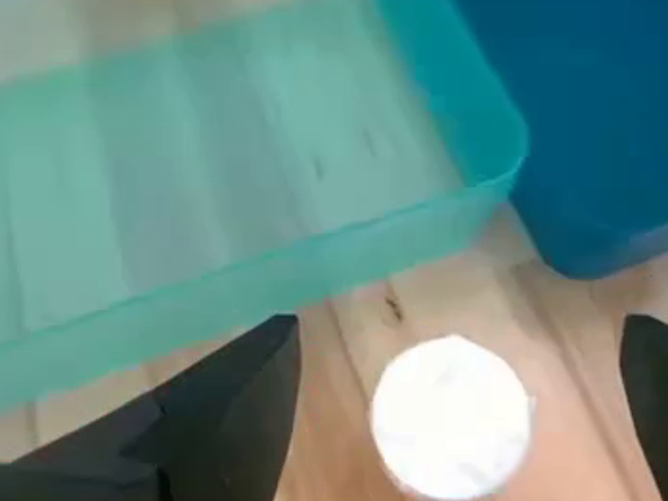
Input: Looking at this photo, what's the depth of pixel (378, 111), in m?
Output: By my estimate, pixel (378, 111) is 0.300 meters from the camera.
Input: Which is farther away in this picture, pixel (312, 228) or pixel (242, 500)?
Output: Of pixel (312, 228) and pixel (242, 500), the more distant from the viewpoint is pixel (312, 228).
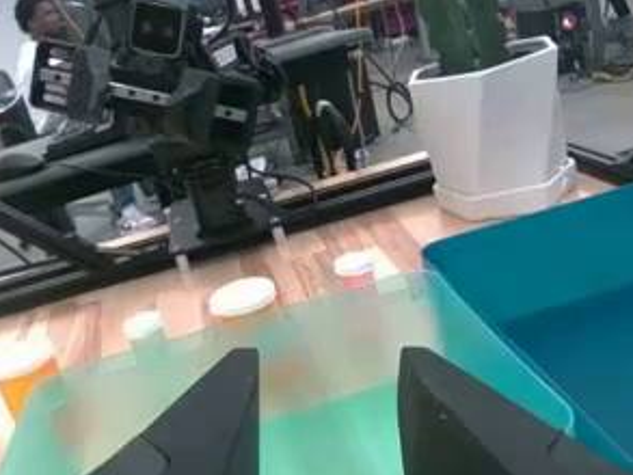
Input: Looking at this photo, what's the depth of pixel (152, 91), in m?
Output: By my estimate, pixel (152, 91) is 0.571 meters from the camera.
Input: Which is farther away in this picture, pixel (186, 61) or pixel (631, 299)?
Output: Of pixel (186, 61) and pixel (631, 299), the more distant from the viewpoint is pixel (186, 61).
